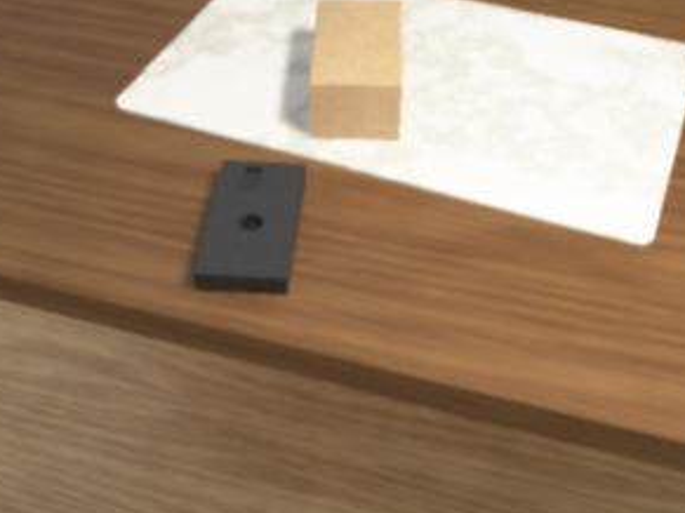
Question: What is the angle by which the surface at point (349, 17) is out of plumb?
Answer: approx. 90 deg

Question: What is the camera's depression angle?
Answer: approx. 45 deg

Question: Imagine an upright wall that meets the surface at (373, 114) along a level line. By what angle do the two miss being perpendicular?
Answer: approx. 90 deg

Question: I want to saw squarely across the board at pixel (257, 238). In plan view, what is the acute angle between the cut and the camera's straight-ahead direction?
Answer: approx. 86 deg

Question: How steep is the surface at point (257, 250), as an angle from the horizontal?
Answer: approx. 0 deg

